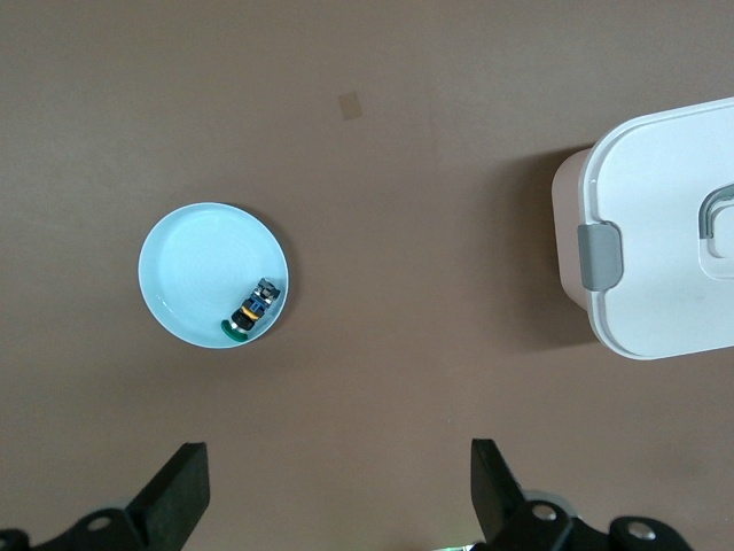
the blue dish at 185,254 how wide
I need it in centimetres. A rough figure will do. 19 centimetres.
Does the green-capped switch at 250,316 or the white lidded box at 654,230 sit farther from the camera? The green-capped switch.
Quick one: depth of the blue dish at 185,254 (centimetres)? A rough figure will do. 56 centimetres.
